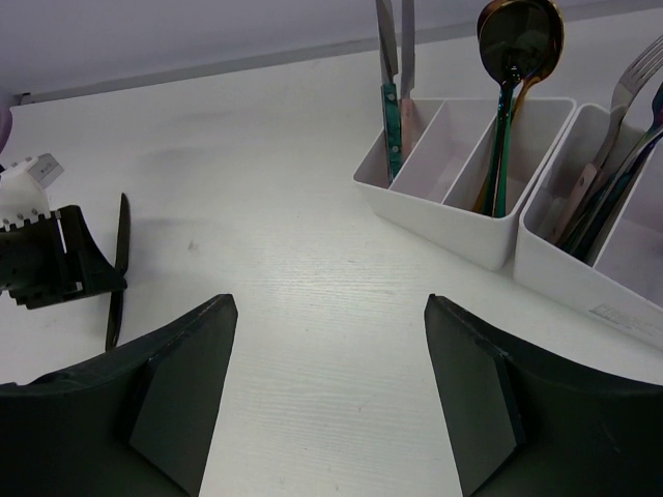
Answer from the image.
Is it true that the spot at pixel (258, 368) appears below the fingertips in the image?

yes

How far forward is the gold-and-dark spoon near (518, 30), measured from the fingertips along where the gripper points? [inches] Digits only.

6.7

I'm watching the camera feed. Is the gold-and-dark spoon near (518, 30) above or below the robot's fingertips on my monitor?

above

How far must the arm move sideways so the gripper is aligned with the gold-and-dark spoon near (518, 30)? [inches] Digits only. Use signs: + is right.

+4.4

